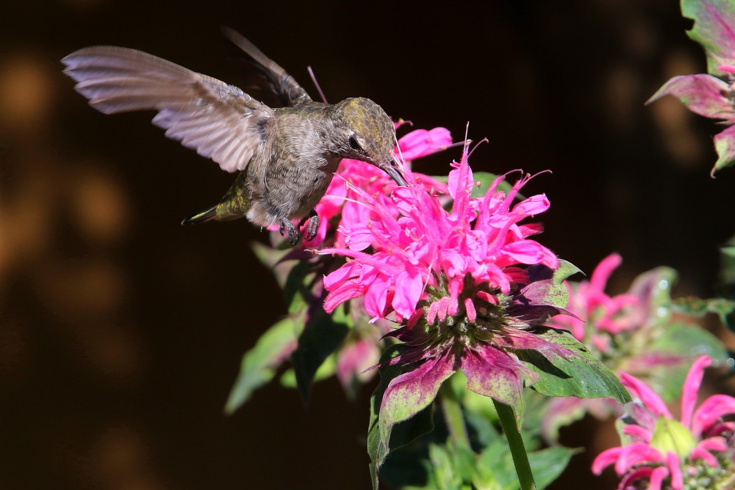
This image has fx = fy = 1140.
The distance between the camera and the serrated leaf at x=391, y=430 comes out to 32 centimetres.
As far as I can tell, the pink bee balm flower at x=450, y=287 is 31 centimetres from the camera.
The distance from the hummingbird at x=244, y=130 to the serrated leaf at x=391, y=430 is 14 centimetres.
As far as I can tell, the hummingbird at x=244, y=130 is 41 centimetres from the camera.
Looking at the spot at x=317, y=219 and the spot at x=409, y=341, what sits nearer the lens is the spot at x=409, y=341.
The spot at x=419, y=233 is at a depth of 32 centimetres.
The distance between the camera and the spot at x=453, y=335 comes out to 32 centimetres.
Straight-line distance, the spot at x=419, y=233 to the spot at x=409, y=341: 3 centimetres.
